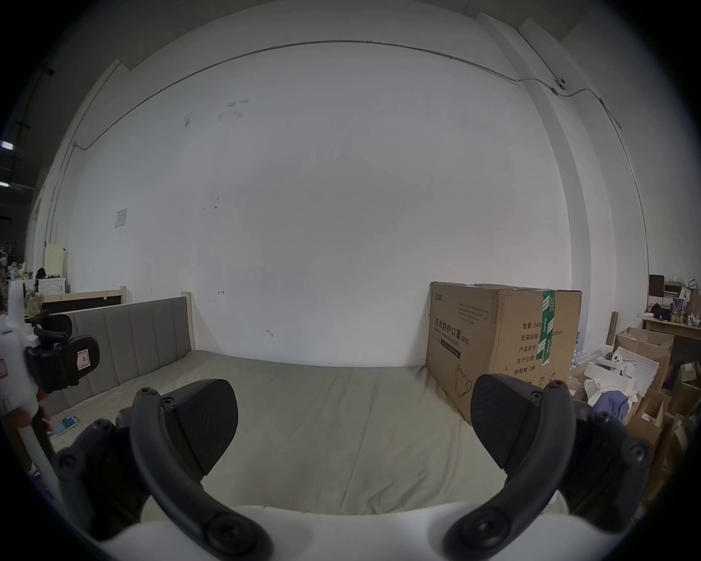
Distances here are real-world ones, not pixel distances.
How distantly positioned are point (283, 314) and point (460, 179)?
4.489 ft

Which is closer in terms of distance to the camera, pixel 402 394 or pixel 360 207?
pixel 402 394

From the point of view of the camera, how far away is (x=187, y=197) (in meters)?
1.121

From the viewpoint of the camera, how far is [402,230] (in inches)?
44.78

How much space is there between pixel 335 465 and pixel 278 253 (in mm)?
1032

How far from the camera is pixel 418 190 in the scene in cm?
112.8

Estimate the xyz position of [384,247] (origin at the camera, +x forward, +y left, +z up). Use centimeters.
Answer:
(114.1, -18.8, 17.9)

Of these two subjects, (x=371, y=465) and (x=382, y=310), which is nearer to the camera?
(x=371, y=465)

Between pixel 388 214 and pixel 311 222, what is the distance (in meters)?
0.431

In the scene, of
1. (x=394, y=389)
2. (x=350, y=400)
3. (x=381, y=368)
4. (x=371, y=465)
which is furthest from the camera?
(x=381, y=368)

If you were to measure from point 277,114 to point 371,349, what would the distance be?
167.4cm

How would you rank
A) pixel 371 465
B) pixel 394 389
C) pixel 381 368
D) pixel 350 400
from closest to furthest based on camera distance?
1. pixel 371 465
2. pixel 350 400
3. pixel 394 389
4. pixel 381 368

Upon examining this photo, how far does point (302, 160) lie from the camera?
3.687 feet

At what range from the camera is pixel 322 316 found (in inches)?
45.27

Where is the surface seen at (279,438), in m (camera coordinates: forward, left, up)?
(0.510, 0.220, -0.490)

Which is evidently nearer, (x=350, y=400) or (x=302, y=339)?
(x=350, y=400)

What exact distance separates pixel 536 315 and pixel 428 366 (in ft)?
2.285

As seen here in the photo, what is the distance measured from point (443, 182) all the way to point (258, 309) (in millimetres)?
1351

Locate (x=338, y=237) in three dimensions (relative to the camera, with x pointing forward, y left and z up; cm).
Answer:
(113.9, 6.8, 23.8)

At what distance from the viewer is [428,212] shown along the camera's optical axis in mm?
1133

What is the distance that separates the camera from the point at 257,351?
1150mm

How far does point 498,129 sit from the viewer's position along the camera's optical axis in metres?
1.095

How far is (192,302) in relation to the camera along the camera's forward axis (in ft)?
3.741
